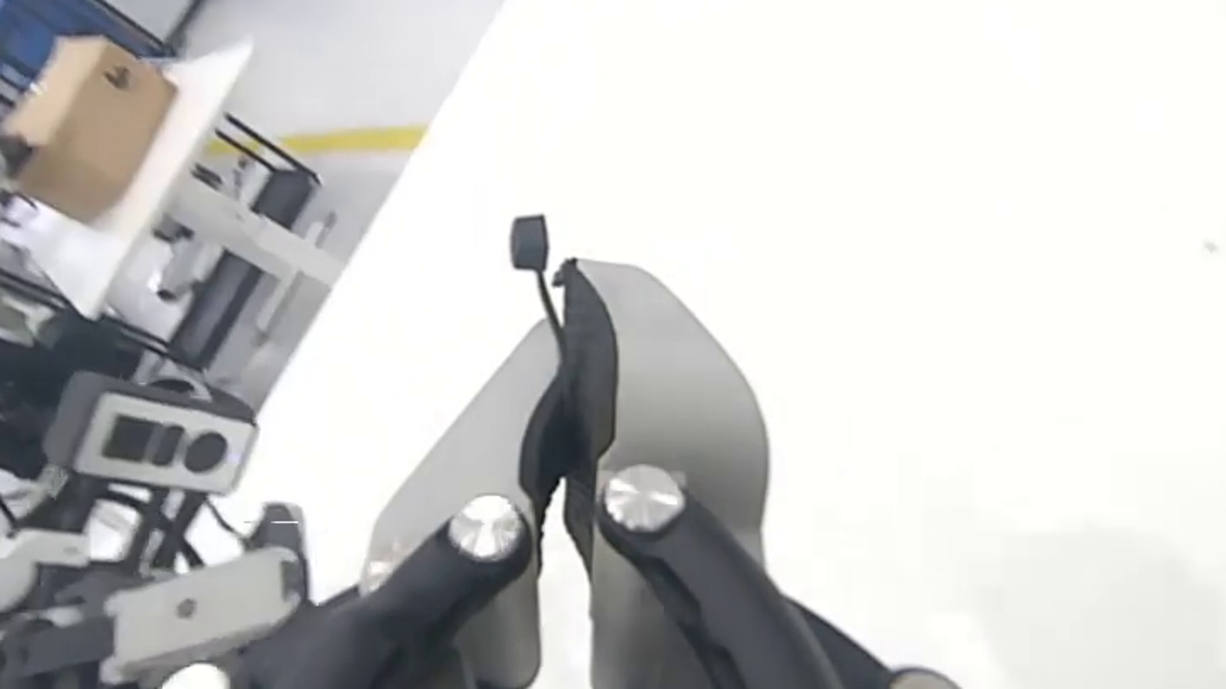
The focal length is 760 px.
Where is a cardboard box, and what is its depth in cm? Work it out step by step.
Position in the image: (90, 117)
Edges: (40, 201), (125, 53)
Apparent size = √((125 − 40)² + (201 − 53)²) = 171 px
True size ≈ 34.4 cm
Depth = focal length × true size / apparent size = 760 × 34.4 / 171 = 152.9 cm
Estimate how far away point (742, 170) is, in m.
0.395
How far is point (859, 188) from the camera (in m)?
0.344
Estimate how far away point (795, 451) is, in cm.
30.7
